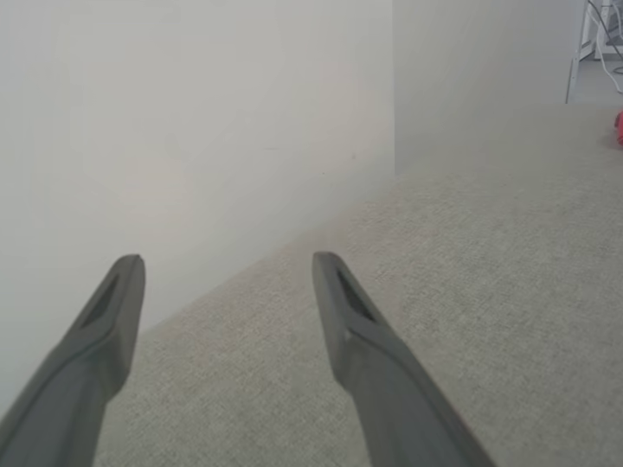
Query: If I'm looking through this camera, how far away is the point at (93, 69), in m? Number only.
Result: 0.324
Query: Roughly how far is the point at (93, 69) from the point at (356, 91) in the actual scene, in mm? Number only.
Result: 360
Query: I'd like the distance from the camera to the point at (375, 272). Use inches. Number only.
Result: 11.6
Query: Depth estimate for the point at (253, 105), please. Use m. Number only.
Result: 0.460
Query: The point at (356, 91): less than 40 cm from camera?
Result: Nope.
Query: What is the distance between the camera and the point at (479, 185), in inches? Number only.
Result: 14.9
